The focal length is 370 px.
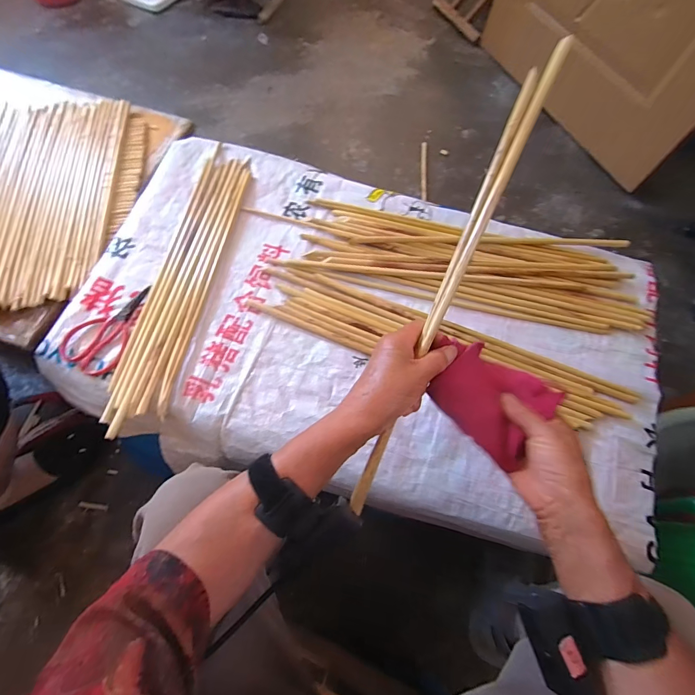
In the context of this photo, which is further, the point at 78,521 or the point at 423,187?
the point at 423,187

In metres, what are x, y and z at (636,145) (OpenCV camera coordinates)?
(0.728, -0.510, 0.935)

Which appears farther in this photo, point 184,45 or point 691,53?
point 184,45

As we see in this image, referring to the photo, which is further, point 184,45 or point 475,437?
point 184,45

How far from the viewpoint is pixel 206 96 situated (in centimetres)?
110.6

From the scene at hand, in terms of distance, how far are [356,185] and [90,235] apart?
0.450m

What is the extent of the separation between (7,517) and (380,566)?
2.214 ft

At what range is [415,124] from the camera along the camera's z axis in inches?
43.70

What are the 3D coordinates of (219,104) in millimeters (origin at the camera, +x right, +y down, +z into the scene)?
(-380, -717, 1097)

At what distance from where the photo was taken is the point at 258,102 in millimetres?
1117

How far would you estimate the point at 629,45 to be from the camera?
0.880 metres

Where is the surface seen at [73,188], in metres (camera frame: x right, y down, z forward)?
(-0.481, -0.279, 0.650)

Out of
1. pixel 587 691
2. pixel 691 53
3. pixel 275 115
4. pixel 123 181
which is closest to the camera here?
pixel 587 691

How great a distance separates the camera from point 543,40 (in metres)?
1.044

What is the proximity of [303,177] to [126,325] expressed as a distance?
36.5 centimetres

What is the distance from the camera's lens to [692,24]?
0.772m

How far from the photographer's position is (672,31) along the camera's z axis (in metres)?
0.804

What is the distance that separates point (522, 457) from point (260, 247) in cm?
46.0

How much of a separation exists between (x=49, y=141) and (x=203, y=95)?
568 millimetres

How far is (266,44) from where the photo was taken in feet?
3.953

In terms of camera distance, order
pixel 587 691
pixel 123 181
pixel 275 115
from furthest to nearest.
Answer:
pixel 275 115
pixel 123 181
pixel 587 691

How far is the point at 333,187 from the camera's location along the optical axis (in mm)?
622

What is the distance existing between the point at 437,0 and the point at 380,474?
161.0cm
